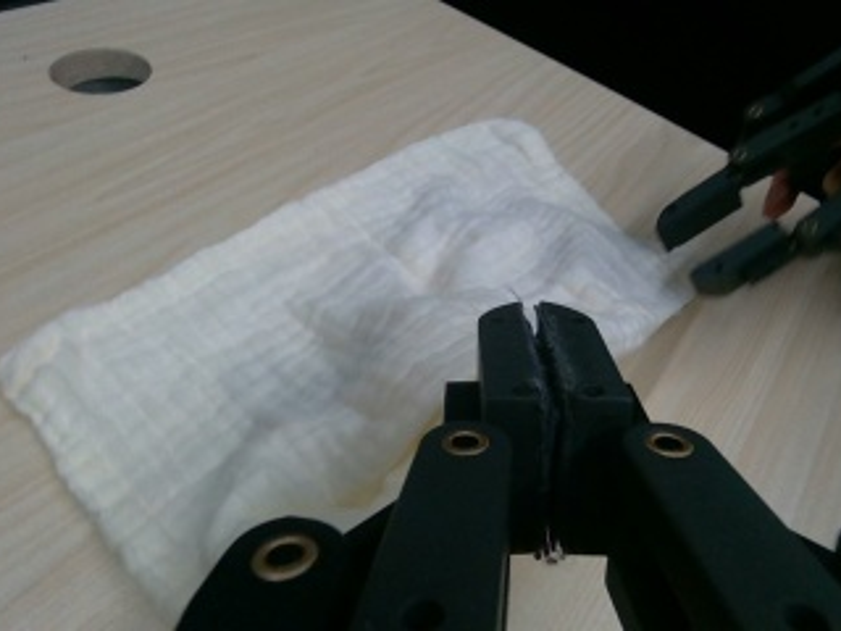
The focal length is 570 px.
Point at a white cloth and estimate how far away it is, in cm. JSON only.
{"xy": [227, 395], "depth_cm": 21.1}
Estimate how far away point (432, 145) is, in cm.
33.3
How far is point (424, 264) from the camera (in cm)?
27.2
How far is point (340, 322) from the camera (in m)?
0.241
